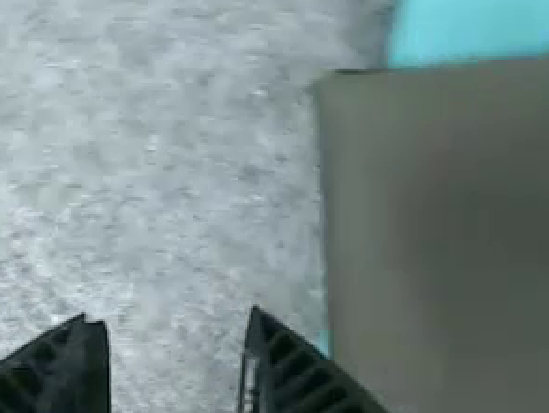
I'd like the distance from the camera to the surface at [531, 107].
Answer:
209 millimeters
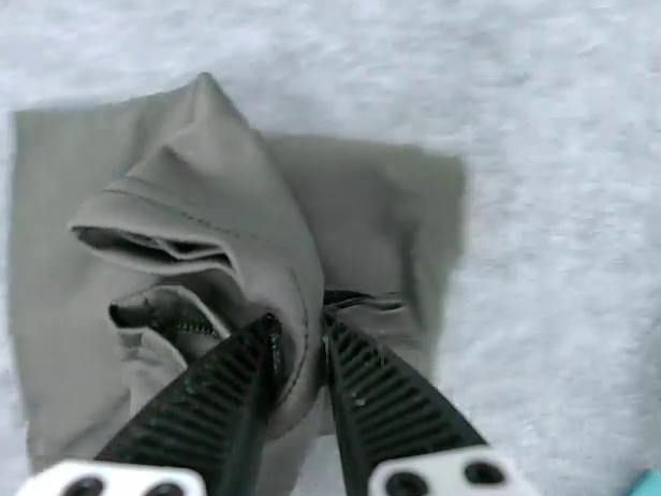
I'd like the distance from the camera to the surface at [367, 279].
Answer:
213 millimeters
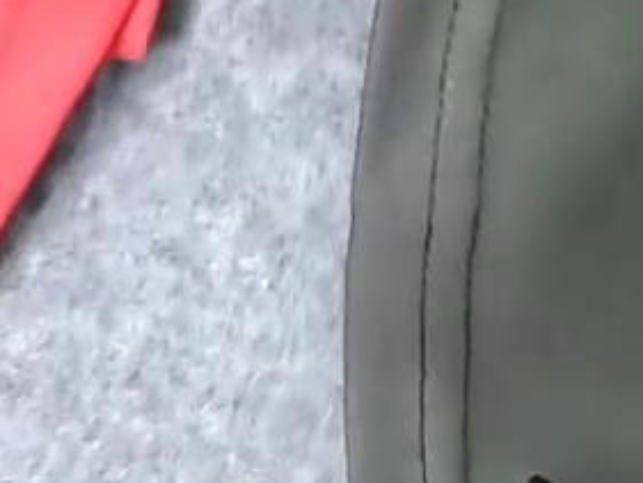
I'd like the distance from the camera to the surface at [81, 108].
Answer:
151 millimeters
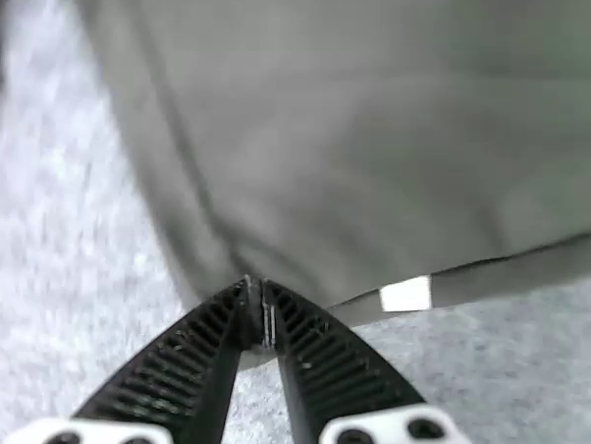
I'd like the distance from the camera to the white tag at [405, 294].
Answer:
150 millimeters
